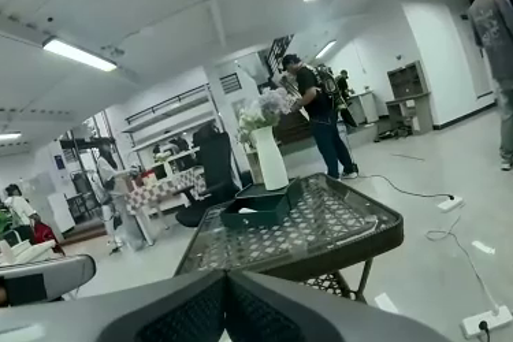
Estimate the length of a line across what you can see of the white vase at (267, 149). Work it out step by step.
Real size ≈ 23.1 cm
Endpoints: (261, 127), (278, 188)
Size in the image = √((278 - 261)² + (188 - 127)²) = 63 px
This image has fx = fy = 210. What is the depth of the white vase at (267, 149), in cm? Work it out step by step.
Distance from the camera = focal length × real size / size in the image = 210 × 23.1 / 63 = 77.0 cm
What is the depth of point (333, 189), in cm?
75.5
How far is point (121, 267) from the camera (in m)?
2.310
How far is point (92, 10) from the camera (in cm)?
167.0
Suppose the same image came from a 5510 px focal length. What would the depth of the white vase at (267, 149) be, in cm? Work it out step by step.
Distance from the camera = focal length × real size / size in the image = 5510 × 23.1 / 63 = 2020.3 cm
